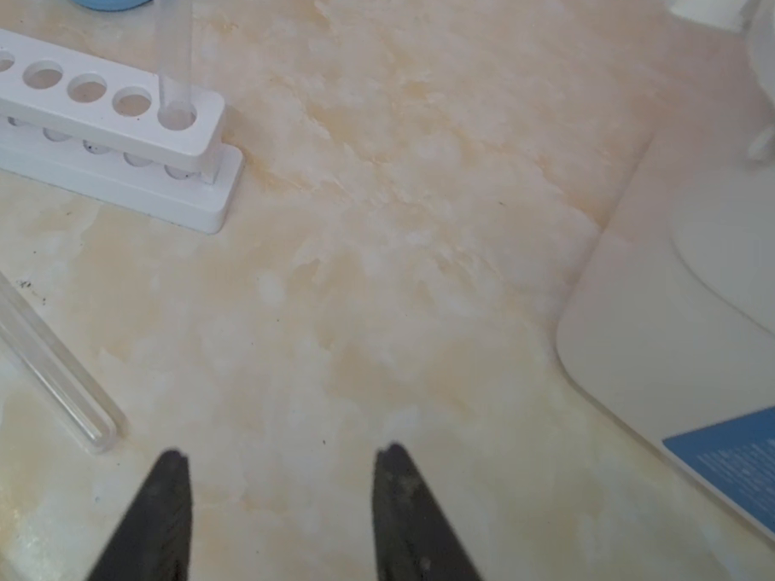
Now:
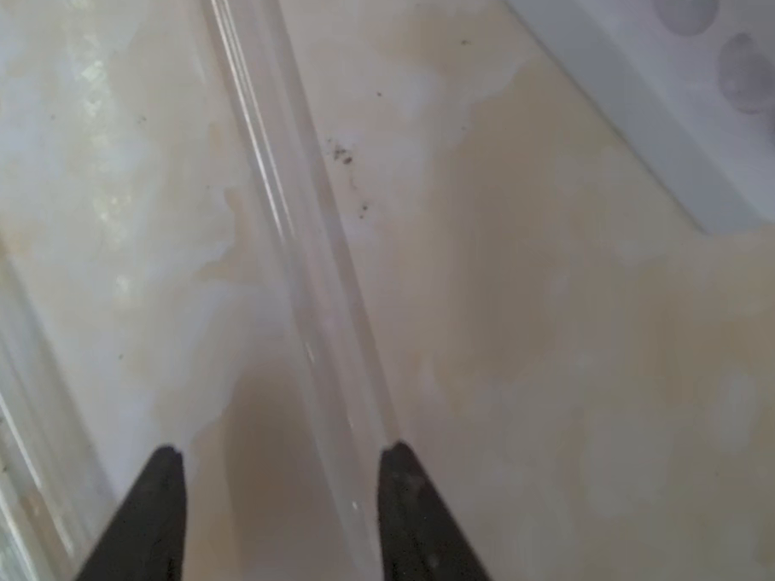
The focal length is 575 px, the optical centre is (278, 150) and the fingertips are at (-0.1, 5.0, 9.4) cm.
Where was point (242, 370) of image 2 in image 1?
[4, 400]
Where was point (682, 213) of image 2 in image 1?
[191, 229]
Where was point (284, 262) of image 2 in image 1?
[10, 342]
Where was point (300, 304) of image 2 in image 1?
[24, 356]
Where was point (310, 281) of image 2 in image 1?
[26, 344]
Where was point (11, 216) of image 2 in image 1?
out of view
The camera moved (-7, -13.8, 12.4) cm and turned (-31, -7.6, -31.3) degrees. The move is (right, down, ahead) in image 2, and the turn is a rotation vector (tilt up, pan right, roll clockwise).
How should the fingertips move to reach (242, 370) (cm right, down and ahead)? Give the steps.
Match in image 1: (4, 400)
Lens distortion: small
With the camera's turn undone = (4, 400) rotated by (31, 7.6, 31.3) degrees = (93, -61)
Disparity in y = -61 − 370 = -431 px
Pixels from centre = -61 − 150 = -211 px
Depth = (focal length × move down − pixels from centre × move ahead) / disparity = (575 × (-13.8) − (-211) × 12.4) / (-431) = (-7935 − (-2616.4)) / (-431) = -5318.6 / (-431) = 12.3 cm
Right of the camera ≈ -0.8 cm
Down from the camera ≈ 4.4 cm
From the fingertips = (right, down, depth) − fingertips = (-0.8, 4.4, 12.3) − (-0.1, 5.0, 9.4) = (-0.7, -0.6, 2.9) cm
Is that point where the fingertips would close? no
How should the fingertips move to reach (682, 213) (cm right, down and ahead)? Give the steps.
Match in image 1: (191, 229)
Lens distortion: small
With the camera's turn undone = (191, 229) rotated by (31, 7.6, 31.3) degrees = (321, -121)
Disparity in x = 321 − 682 = -361 px
Pixels from centre = 321 − 278 = 43 px
Depth = (focal length × move right − pixels from centre × move ahead) / disparity = (575 × (-7) − 43 × 12.4) / (-361) = (-4025 − 533.2) / (-361) = -4558.2 / (-361) = 12.6 cm
Right of the camera = (x − centre x) × depth / focal length = (682 − 278) × 12.6 / 575 = 8.9 cm
Down from the camera = (y − centre y) × depth / focal length = (213 − 150) × 12.6 / 575 = 1.4 cm
From the fingertips = (right, down, depth) − fingertips = (8.9, 1.4, 12.6) − (-0.1, 5.0, 9.4) = (9.0, -3.6, 3.2) cm
Is that point where the fingertips would close? no
